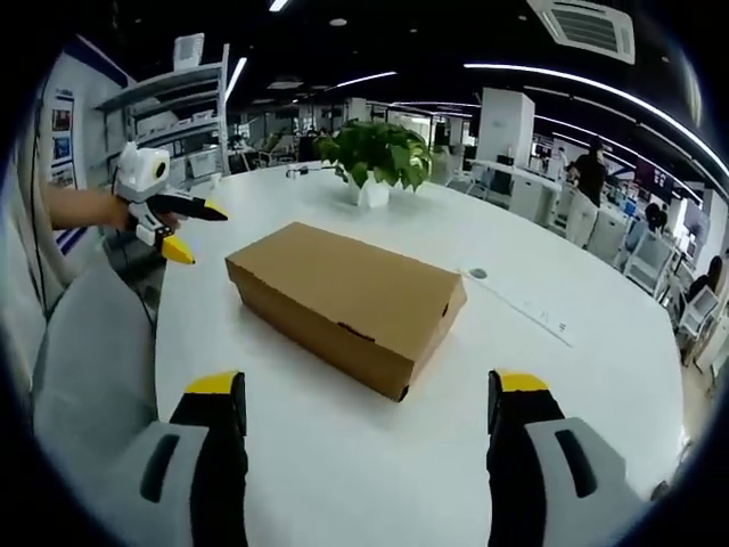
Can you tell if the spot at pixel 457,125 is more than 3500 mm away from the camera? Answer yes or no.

yes

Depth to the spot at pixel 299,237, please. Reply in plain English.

The spot at pixel 299,237 sits about 366 mm away.

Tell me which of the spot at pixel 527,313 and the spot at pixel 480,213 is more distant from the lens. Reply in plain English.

The spot at pixel 480,213 is further away.

